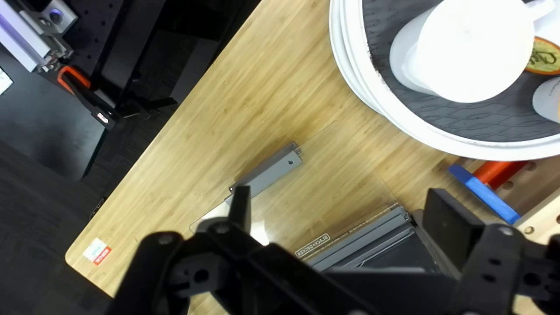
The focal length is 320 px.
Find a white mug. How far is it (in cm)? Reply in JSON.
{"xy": [475, 50], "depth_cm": 21.3}
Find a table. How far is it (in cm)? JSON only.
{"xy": [297, 87], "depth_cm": 48.0}
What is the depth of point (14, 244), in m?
1.549
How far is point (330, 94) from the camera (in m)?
0.477
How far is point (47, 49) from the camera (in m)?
0.403
